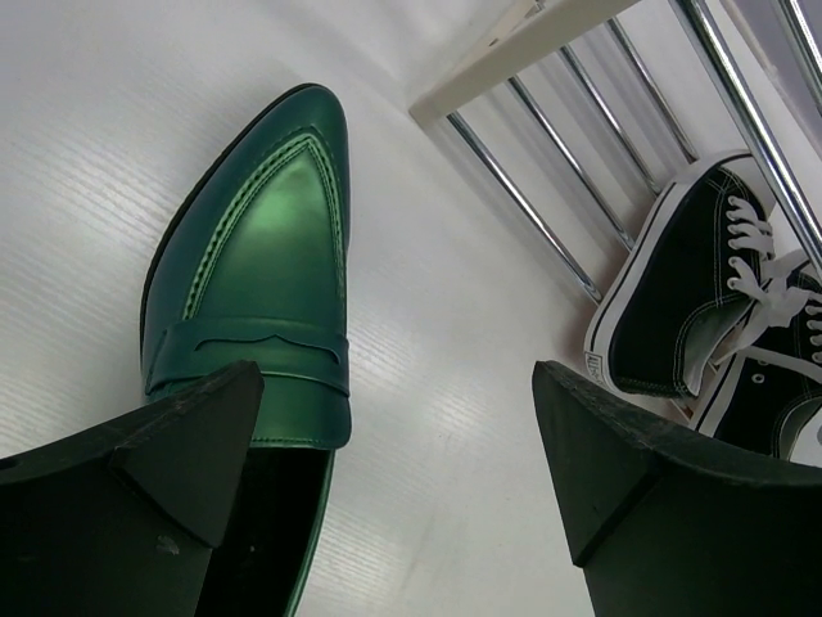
How far should I advance the hand so its fingertips are level with the loafer at (247, 279)?
A: 2.4 cm
B: 5.6 cm
C: 8.5 cm
D: 3.7 cm
Answer:
C: 8.5 cm
How far sideways must you move the gripper to be aligned with the loafer at (247, 279)?
A: right by 7.5 cm
B: left by 7.5 cm
Answer:
B: left by 7.5 cm
